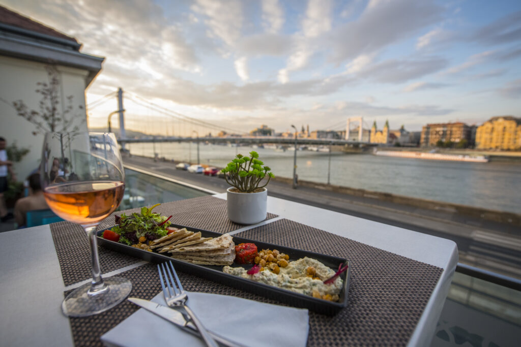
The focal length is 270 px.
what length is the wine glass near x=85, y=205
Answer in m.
about 0.212 metres
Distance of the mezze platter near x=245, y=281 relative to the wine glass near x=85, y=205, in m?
about 0.207 metres
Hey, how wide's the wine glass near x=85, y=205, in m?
about 0.082 metres
